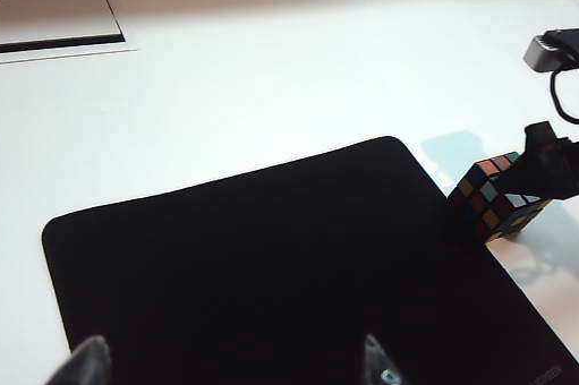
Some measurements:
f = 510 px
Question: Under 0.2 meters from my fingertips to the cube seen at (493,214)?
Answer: no

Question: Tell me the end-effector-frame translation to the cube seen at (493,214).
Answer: 0.200 meters right, 0.201 meters down, 0.326 meters forward

